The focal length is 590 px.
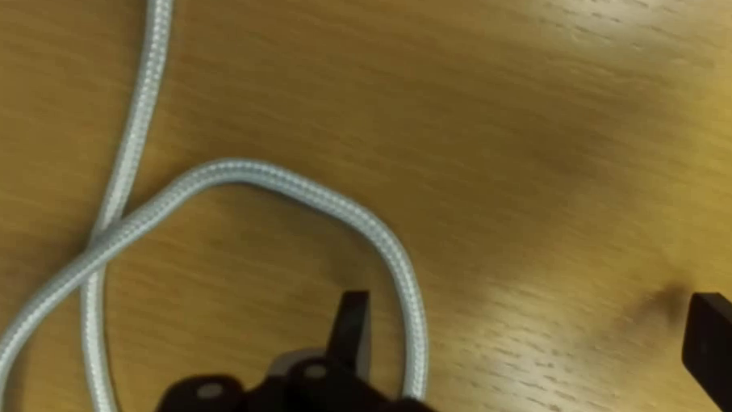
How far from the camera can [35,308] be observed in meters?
0.182

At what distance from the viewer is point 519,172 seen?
0.162m

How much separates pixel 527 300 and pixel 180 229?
0.342ft

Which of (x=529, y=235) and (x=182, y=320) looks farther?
(x=182, y=320)

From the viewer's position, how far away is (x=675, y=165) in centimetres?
15.5

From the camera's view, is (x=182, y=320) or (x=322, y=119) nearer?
(x=322, y=119)

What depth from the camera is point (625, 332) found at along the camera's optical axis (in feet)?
0.547

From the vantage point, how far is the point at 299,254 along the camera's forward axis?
176 mm

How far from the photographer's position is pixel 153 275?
18.4 cm

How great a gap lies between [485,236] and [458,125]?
0.032 metres

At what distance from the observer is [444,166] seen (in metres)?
0.164

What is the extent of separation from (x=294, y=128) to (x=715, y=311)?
11.9cm

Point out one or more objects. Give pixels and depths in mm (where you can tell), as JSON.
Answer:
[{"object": "rope", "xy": [238, 171]}, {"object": "wooden table", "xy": [586, 139], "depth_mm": 157}]

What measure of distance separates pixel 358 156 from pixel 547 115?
5.3 cm

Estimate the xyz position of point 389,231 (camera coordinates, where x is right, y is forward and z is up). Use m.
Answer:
(0.007, 0.167, -0.007)

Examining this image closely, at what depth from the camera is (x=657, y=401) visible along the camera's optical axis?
0.170 meters

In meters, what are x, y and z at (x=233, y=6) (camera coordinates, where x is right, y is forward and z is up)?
(-0.035, 0.163, 0.053)
